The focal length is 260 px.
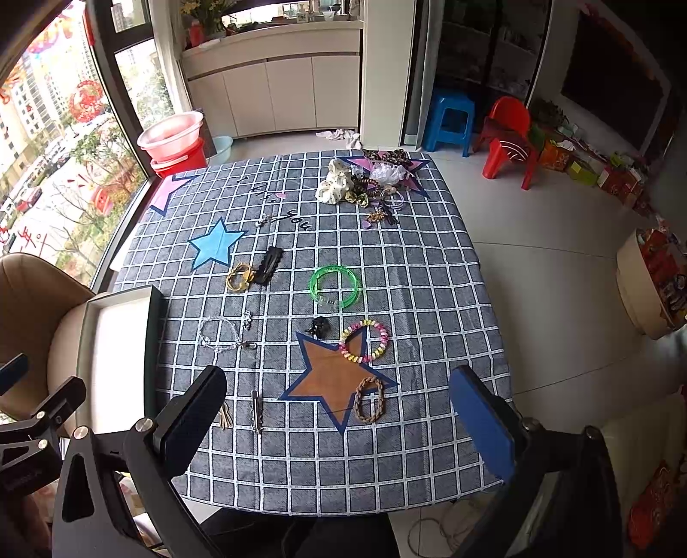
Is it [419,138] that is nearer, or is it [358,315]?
[358,315]

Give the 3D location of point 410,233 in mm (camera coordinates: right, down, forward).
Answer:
(142, -115, 486)

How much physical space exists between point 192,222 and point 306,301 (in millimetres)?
338

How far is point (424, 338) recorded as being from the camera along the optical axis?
0.384 meters

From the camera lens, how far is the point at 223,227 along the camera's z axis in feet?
1.651

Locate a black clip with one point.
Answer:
(269, 264)

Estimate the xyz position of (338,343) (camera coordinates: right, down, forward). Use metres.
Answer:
(0.002, 0.073, 0.385)

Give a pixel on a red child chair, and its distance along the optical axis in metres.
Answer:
(511, 137), 1.183 metres

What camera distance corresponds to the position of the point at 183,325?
400 mm

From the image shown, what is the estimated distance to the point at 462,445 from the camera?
303 mm

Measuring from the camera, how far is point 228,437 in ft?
1.038

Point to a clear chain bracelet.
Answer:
(223,335)

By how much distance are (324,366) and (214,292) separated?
231 mm

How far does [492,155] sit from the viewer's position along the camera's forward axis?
4.256 feet

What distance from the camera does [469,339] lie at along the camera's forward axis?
38.2 cm

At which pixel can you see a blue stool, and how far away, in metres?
(449,120), 1.365 metres

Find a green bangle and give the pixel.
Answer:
(335, 286)

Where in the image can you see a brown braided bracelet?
(370, 399)

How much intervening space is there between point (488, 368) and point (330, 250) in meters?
0.334

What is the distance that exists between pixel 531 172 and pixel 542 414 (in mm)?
1464

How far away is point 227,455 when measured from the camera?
0.994ft

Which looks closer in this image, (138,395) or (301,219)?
(138,395)

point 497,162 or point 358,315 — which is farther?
point 497,162
